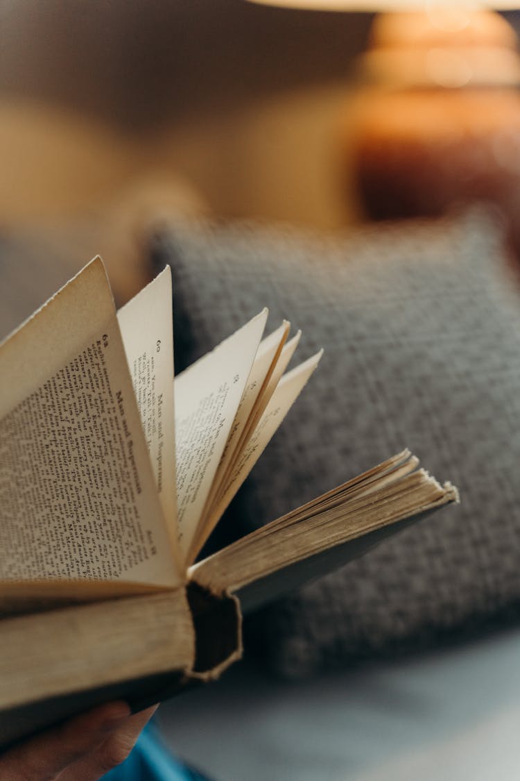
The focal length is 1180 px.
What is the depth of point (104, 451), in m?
0.416
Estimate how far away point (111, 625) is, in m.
0.403
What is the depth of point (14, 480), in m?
0.419
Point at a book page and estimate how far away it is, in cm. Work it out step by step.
Location: (155, 380)
Opposite edges: (145, 287), (174, 537)
Apparent size = sqrt((174 - 145)**2 + (537 - 287)**2) = 252 px
Actual size ~ 10.0 cm
Distance = focal length * actual size / apparent size = 1180 * 10.0 / 252 = 46.8 cm
